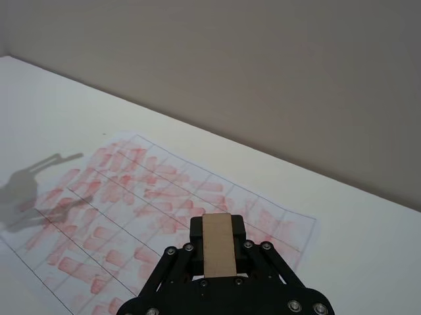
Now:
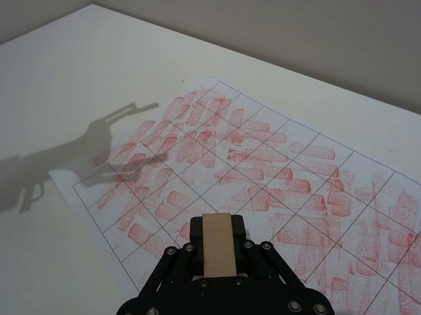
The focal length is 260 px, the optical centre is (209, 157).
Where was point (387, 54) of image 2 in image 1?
[250, 119]
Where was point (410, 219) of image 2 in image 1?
[266, 226]
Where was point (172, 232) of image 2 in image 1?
[99, 259]
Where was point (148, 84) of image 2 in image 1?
[73, 136]
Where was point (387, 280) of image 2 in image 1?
hidden
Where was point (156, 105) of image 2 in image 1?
[81, 155]
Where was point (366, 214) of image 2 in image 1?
hidden
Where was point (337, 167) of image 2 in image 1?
[223, 196]
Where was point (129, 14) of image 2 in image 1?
[50, 70]
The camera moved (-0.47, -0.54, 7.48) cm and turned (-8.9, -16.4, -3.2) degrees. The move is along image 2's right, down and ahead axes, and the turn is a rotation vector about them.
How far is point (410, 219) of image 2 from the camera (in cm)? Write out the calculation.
Same point in image 1: (266, 226)
Lens distortion: small
Without the rotation = (266, 226) rotated by (8.9, 16.4, 3.2) degrees = (345, 195)
Disparity in x = 345 - 410 = -65 px
Pixels from centre = 345 - 209 = 136 px
Depth = (focal length * move right - pixels from centre * move ahead) / disparity = (260 * (-0.47) - 136 * 7.48) / (-65) = (-122.2 - 1017.28) / (-65) = -1139.48 / (-65) = 17.5 cm
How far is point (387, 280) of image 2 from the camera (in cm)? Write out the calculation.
Same point in image 1: hidden, so can't triangulate
Depth ~ 15.4 cm
